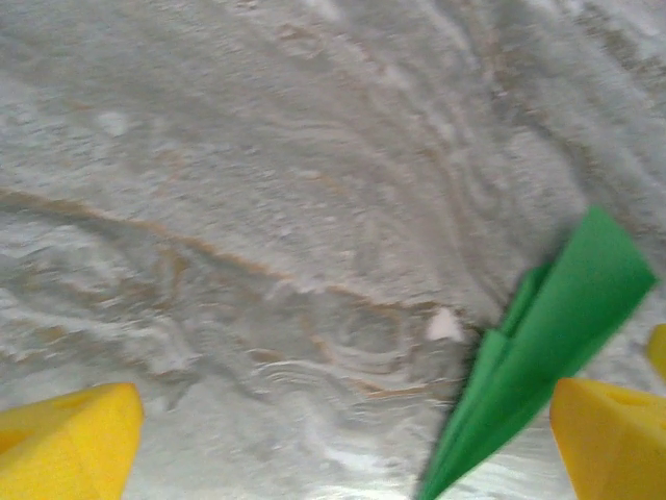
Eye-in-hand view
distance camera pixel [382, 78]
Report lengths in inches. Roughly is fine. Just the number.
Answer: 8
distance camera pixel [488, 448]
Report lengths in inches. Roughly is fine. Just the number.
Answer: 8
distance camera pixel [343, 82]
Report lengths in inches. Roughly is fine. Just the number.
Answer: 8
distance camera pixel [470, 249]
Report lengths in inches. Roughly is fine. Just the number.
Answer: 9
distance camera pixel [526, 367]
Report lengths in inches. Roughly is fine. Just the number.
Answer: 9
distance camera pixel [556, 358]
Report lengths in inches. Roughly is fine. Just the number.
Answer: 9
